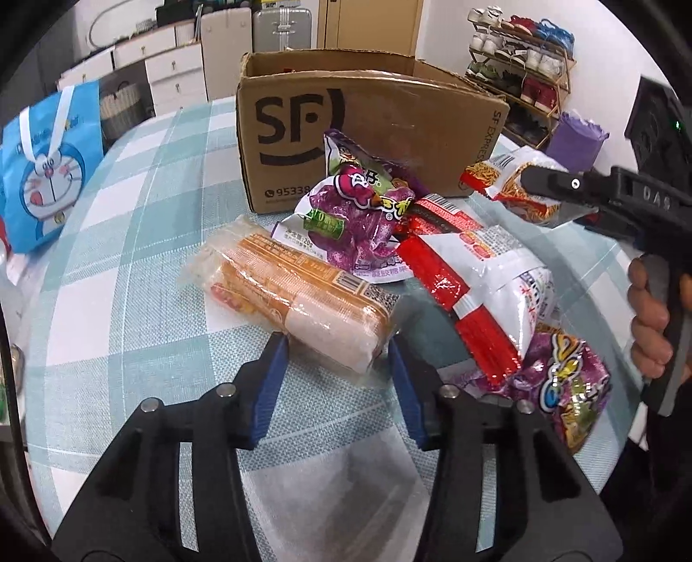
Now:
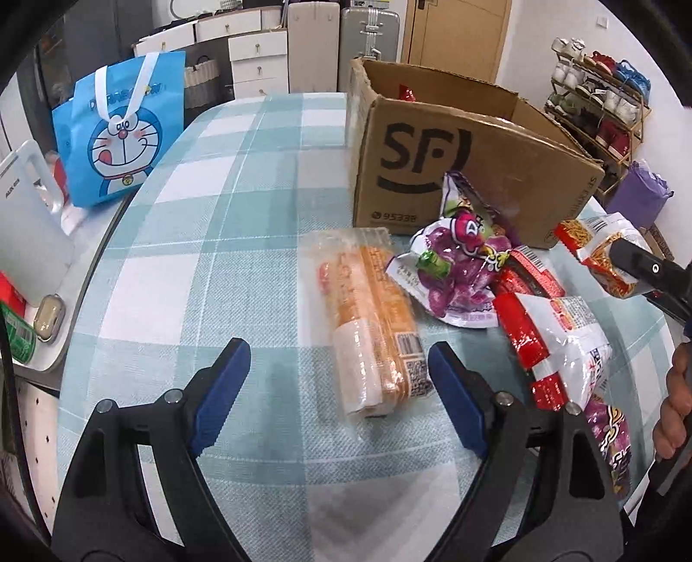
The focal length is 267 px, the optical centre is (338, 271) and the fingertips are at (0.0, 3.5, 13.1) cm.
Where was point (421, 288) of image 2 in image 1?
[316, 249]
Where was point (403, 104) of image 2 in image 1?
[267, 78]
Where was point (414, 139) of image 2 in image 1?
[284, 109]
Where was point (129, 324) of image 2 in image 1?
[67, 348]
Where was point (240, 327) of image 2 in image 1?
[156, 325]
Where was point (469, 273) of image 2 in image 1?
[367, 227]
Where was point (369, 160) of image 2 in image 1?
[246, 140]
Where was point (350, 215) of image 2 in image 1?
[250, 201]
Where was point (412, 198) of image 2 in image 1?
[299, 168]
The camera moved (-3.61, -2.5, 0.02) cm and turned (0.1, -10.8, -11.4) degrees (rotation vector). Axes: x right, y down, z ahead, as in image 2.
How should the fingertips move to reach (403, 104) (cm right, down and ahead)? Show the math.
In image 1: (267, 78)
Lens distortion: too large to triangulate
Depth by eye ≈ 14.2 cm
Right of the camera ≈ 4.2 cm
Down from the camera ≈ -10.6 cm
From the fingertips = (right, down, depth) − fingertips = (4.2, -10.6, 14.2) − (0.0, 3.5, 13.1) = (4.2, -14.1, 1.1) cm
If I closed now, would that point be between the fingertips? no
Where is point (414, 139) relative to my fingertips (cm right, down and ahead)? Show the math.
In image 1: (284, 109)
Lens distortion: too large to triangulate
Depth by eye ≈ 16.2 cm
Right of the camera ≈ 5.2 cm
Down from the camera ≈ -9.1 cm
From the fingertips = (right, down, depth) − fingertips = (5.2, -9.1, 16.2) − (0.0, 3.5, 13.1) = (5.2, -12.6, 3.1) cm
If I closed now, would that point be between the fingertips? no
